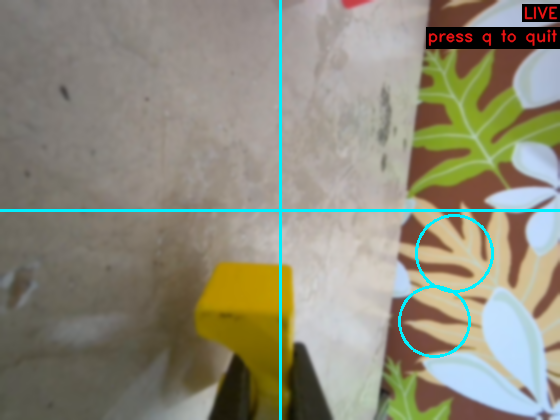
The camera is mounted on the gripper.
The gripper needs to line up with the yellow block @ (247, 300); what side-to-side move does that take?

left by 0.004 m

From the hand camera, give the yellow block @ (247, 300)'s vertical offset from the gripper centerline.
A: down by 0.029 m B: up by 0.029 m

B

